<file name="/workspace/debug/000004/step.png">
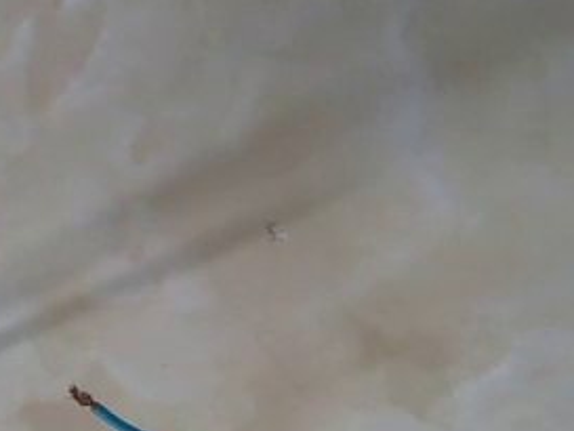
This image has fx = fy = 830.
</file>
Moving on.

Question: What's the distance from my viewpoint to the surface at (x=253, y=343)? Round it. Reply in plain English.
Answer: The scene depth at the surface at (x=253, y=343) is 19 centimeters.

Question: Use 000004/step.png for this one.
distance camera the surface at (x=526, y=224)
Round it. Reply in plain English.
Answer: Relative to the camera, the surface at (x=526, y=224) sits at a depth of 17 centimeters.

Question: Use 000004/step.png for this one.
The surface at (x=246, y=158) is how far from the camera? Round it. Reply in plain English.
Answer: Judging by eye, the surface at (x=246, y=158) is 18 centimeters from the camera.

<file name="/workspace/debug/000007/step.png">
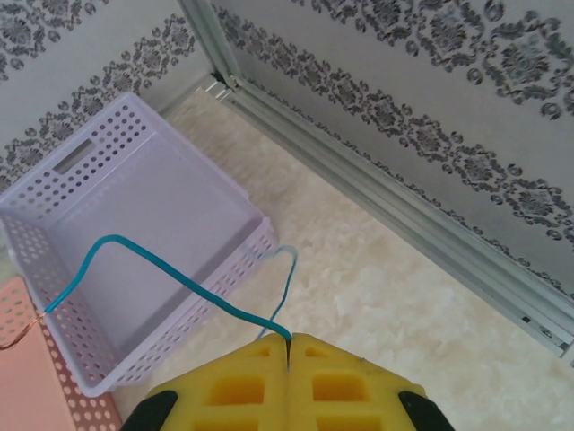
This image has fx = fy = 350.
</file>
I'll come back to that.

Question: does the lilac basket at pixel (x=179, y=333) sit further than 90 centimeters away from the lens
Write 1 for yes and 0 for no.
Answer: 0

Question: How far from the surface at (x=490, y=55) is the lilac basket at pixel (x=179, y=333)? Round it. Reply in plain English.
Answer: The real-world distance between the lilac basket at pixel (x=179, y=333) and the surface at (x=490, y=55) is approximately 39 centimeters.

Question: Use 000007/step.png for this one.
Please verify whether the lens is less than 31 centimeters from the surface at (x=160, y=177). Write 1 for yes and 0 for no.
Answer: 0

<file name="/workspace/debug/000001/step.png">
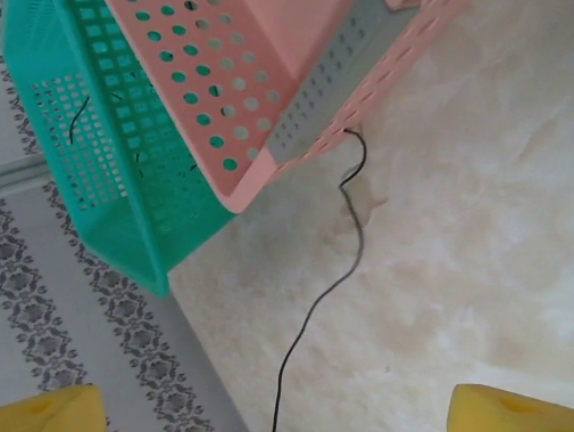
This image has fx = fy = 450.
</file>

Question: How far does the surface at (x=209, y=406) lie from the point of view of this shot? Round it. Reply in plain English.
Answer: The surface at (x=209, y=406) sits 73 centimeters from the camera.

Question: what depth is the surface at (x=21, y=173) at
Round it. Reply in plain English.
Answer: The surface at (x=21, y=173) has a depth from the camera of 78 centimeters.

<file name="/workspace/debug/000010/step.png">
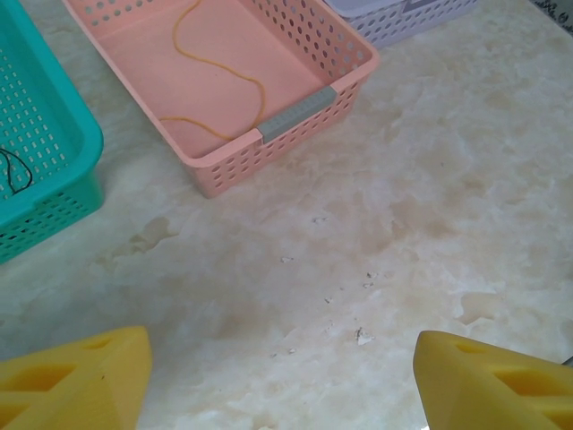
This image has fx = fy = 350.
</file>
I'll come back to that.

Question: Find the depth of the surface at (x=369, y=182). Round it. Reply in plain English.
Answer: The z-distance from the camera to the surface at (x=369, y=182) is 37 centimeters.

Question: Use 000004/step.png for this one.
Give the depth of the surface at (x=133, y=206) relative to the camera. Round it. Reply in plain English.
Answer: The z-distance from the camera to the surface at (x=133, y=206) is 19 centimeters.

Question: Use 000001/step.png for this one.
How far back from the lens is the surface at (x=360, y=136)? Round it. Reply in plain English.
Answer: The surface at (x=360, y=136) lies at roughly 26 centimeters from the camera.

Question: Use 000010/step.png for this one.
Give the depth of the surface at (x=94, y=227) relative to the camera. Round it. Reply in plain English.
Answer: The depth of the surface at (x=94, y=227) is 34 centimeters.

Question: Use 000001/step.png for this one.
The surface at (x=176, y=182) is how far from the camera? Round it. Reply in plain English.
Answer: From the lens, the surface at (x=176, y=182) is about 33 centimeters away.

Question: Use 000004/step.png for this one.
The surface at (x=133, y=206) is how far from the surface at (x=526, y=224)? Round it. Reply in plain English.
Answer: The surface at (x=526, y=224) and the surface at (x=133, y=206) sit about 9 centimeters from each other.

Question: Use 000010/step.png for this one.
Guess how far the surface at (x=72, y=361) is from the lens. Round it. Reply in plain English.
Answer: The distance between the lens and the surface at (x=72, y=361) is 7 centimeters.

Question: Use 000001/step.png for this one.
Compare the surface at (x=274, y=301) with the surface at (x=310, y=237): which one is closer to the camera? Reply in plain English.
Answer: Comparing the surface at (x=274, y=301) with the surface at (x=310, y=237), the nearer to the camera is the surface at (x=310, y=237).

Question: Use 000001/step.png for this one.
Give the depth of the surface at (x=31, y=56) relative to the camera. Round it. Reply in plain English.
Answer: In camera coordinates, the surface at (x=31, y=56) has a depth of 52 centimeters.

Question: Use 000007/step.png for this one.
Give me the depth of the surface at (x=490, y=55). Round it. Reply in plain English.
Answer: Looking through the camera, the surface at (x=490, y=55) is about 25 centimeters away.

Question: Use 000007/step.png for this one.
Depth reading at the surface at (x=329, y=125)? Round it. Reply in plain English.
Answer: The surface at (x=329, y=125) has a depth from the camera of 53 centimeters.

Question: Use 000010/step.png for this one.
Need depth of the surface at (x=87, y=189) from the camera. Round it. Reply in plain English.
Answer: The camera sees the surface at (x=87, y=189) at a depth of 29 centimeters.

